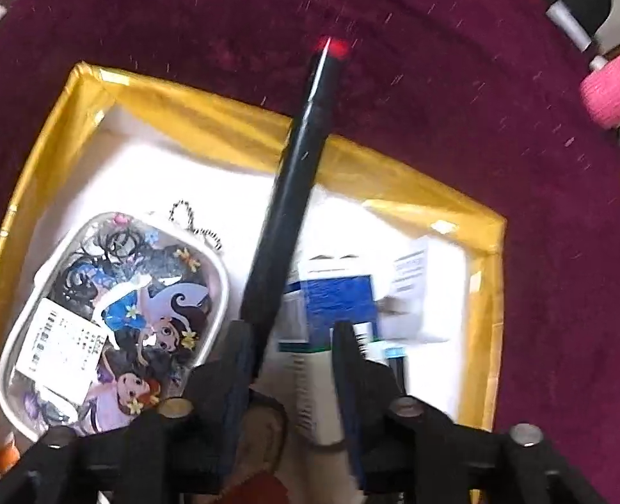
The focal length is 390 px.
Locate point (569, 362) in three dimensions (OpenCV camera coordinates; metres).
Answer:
(0.222, 0.097, 0.275)

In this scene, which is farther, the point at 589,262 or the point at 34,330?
the point at 589,262

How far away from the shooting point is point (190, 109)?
14.3 centimetres

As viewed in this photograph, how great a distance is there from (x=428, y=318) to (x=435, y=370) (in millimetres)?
56

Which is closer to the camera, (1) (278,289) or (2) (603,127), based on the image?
(1) (278,289)

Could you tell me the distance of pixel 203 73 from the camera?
0.190 metres

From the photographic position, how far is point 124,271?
128 millimetres

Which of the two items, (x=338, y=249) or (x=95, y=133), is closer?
(x=95, y=133)

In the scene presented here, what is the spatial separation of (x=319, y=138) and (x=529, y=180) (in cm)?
23.5

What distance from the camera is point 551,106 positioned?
1.139ft

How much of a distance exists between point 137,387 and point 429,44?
309 millimetres

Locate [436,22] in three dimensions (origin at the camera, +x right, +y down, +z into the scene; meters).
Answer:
(0.114, -0.200, 0.291)

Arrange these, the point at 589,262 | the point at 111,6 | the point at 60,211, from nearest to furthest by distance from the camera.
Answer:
the point at 60,211 → the point at 111,6 → the point at 589,262

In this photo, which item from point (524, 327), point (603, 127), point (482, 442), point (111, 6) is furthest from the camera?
point (603, 127)

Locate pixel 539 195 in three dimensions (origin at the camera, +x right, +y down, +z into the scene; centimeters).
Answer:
(19.8, -4.6, 29.5)

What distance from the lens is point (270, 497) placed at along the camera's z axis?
4.69 inches

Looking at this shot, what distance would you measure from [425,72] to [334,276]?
19.6 cm

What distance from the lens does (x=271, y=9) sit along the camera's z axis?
0.218 metres

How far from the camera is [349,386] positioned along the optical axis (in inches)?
3.56

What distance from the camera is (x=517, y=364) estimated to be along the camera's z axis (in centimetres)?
24.5

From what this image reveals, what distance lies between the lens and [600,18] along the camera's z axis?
100.8cm

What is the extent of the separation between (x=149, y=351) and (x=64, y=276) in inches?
1.61

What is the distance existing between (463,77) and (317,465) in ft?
0.975
